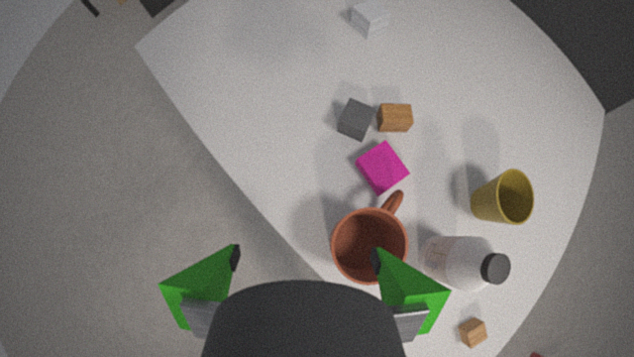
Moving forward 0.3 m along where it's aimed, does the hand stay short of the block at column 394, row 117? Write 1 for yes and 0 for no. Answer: 0
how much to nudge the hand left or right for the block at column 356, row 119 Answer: Right by 0.063 m.
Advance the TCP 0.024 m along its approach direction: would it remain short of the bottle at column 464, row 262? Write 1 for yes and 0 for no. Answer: 1
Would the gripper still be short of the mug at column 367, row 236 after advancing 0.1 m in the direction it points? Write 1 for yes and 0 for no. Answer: 1
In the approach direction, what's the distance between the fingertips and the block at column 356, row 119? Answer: 0.214 m.
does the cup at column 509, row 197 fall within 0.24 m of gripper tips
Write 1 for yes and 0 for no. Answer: 0
